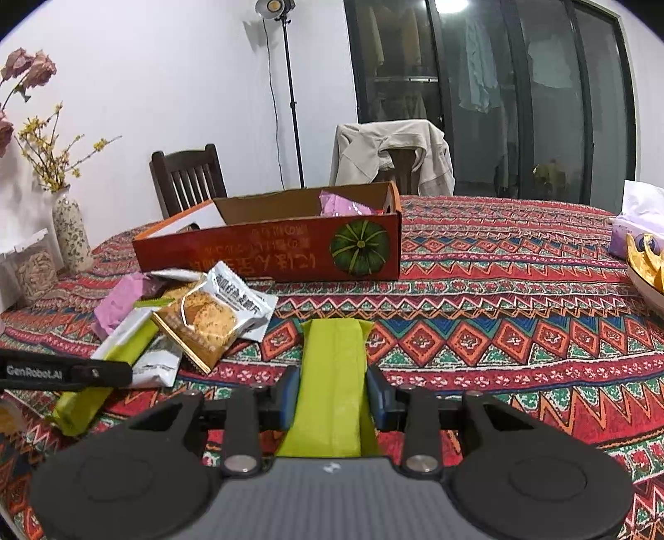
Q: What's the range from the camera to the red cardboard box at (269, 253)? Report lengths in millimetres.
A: roughly 309 mm
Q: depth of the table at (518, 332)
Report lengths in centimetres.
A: roughly 20.9 cm
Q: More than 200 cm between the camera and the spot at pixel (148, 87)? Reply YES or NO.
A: NO
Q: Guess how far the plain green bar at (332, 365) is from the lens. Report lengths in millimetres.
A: roughly 132 mm
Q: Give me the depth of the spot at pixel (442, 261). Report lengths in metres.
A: roughly 0.338 m
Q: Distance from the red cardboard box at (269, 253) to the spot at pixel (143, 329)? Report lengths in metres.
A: roughly 0.148 m
